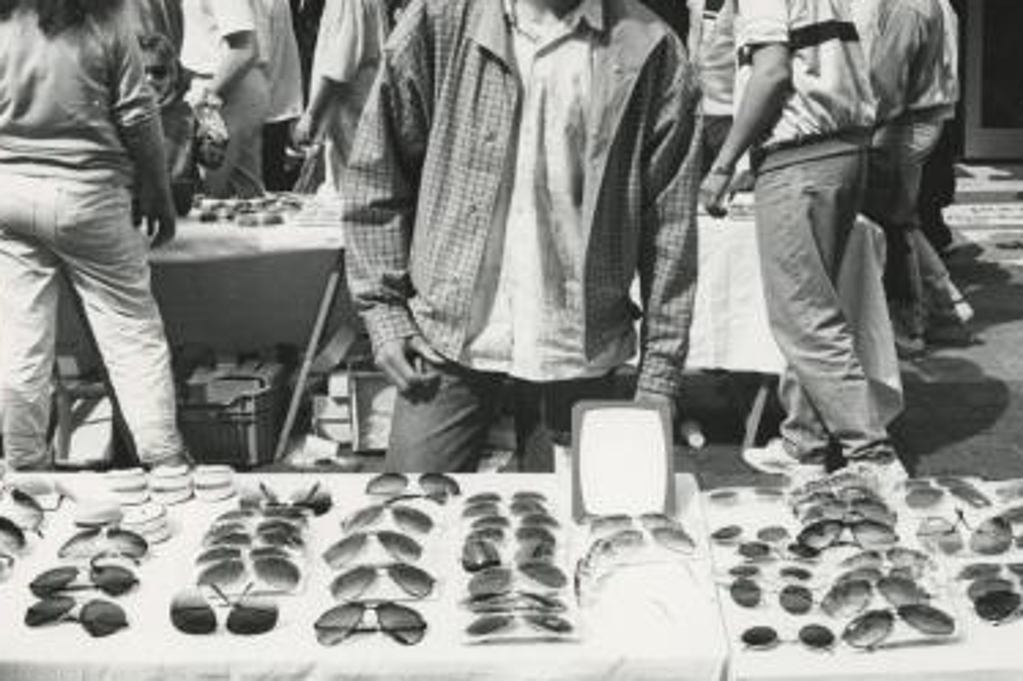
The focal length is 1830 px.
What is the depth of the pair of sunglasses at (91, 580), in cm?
244.9
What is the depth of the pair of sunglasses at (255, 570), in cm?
243.9
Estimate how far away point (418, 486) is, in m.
2.822
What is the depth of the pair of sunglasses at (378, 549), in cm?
255.7
